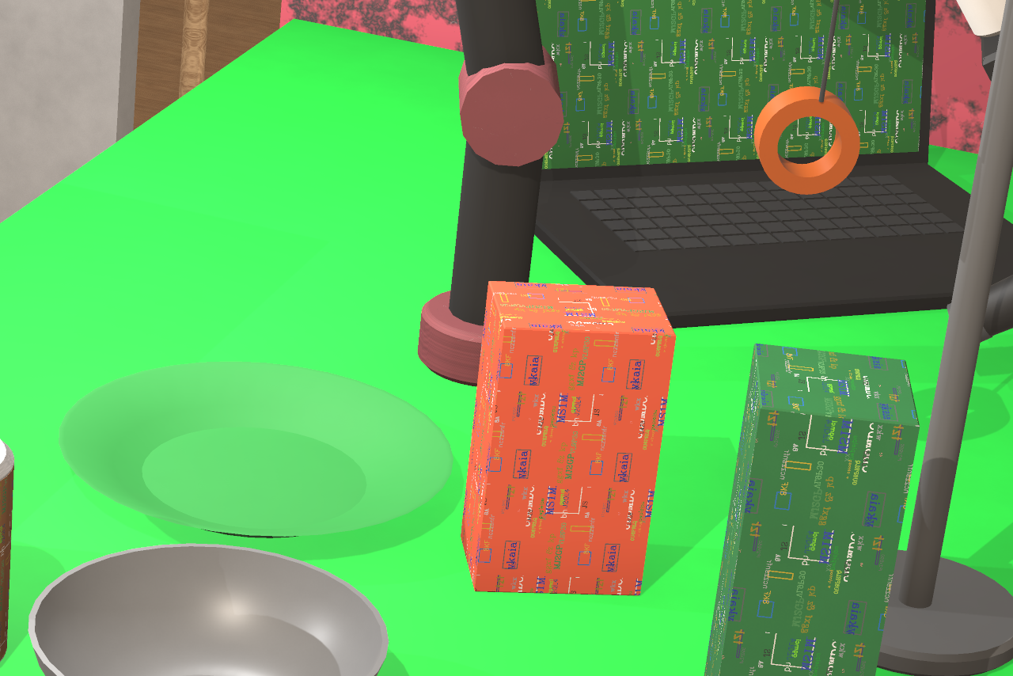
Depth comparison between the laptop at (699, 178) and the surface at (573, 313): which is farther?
laptop at (699, 178)

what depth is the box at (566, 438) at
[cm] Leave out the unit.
148

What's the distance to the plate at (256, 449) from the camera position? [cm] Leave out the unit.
163

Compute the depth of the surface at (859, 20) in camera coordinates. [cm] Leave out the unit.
213

